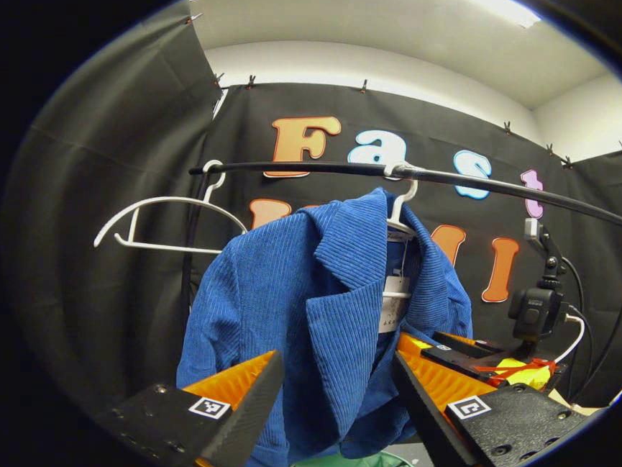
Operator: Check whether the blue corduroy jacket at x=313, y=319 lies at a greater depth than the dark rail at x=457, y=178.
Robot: no
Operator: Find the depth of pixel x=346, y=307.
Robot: 17.1 cm
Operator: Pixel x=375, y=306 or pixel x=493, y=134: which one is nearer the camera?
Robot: pixel x=375, y=306
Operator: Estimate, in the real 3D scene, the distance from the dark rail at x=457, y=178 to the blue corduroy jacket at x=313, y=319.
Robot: 24.4 cm
